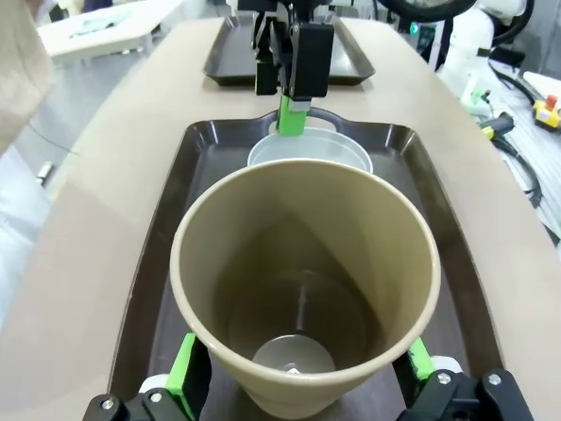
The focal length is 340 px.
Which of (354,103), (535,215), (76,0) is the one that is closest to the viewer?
(535,215)

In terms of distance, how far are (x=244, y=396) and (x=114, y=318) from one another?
0.409 feet

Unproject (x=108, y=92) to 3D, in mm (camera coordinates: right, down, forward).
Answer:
(-1504, -1052, 2615)

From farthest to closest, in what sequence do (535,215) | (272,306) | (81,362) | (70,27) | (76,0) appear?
(76,0)
(70,27)
(535,215)
(81,362)
(272,306)

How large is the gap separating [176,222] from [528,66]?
425.4 centimetres

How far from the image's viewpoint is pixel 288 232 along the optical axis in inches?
6.08

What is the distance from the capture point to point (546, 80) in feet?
3.002

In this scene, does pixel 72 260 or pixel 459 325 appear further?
pixel 72 260

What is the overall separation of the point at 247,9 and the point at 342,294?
0.222 meters

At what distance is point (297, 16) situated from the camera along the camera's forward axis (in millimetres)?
244

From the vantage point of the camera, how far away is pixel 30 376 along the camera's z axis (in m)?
0.205

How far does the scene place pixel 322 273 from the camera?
0.170 meters

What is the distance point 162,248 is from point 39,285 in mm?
135

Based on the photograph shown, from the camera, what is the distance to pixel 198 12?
4.372 meters

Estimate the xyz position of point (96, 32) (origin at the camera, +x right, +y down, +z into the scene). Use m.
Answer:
(-0.642, -0.632, 0.967)

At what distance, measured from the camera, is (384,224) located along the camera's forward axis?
12.7 cm

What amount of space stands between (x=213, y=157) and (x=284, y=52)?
16.4 centimetres

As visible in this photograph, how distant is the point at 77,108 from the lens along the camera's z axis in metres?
2.334

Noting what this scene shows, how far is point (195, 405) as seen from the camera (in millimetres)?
100

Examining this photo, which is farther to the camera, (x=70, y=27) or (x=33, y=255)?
(x=70, y=27)

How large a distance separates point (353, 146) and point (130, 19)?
1146 mm

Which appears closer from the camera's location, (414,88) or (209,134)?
(209,134)

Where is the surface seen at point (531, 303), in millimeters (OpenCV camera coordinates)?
(245, 88, 262)
